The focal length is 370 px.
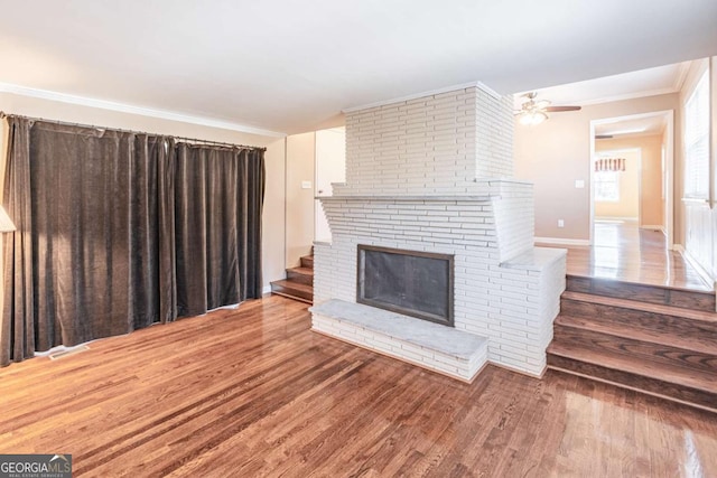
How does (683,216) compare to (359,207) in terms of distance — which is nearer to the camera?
(359,207)

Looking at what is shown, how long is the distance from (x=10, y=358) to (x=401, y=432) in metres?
3.35

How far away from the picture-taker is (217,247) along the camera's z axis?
14.9ft

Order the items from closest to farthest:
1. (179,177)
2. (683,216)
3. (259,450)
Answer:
(259,450)
(179,177)
(683,216)

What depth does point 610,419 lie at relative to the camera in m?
2.32

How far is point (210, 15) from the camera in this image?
6.42ft

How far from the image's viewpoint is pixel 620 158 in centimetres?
1103

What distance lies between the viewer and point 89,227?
11.5 ft

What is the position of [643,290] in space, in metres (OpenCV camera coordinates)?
(2.42, 0.44, 3.10)

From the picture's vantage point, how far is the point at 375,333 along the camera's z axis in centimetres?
338

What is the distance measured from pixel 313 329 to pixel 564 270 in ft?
8.52

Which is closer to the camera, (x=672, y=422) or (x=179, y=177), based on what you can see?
(x=672, y=422)

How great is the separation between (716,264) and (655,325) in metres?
0.73

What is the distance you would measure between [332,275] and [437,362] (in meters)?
1.75

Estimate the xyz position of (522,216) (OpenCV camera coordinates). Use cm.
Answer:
(165, -23, 368)

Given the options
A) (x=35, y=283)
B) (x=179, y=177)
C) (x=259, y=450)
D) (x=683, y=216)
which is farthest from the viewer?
(x=683, y=216)

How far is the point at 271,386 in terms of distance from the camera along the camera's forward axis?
2.74 metres

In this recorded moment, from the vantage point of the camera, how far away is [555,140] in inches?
242

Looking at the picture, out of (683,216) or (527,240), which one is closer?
(527,240)

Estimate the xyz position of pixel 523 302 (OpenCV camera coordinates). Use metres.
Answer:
(1.34, 0.52, 2.96)

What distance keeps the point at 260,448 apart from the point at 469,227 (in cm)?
228

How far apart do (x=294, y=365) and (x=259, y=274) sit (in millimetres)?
2142

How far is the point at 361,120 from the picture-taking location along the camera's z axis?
3.87 metres
